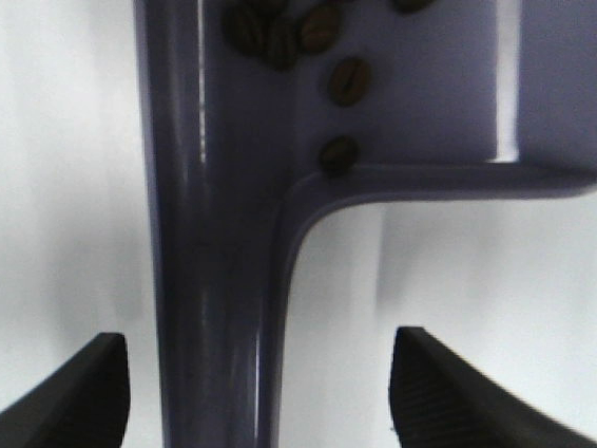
finger-to-dustpan handle near (x=212, y=318) gap = 1 inch
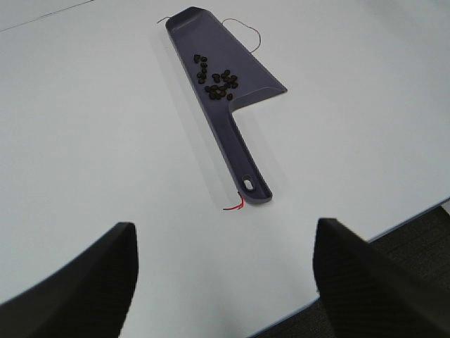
finger-to-dustpan near (x=225, y=70) gap = 15 inches
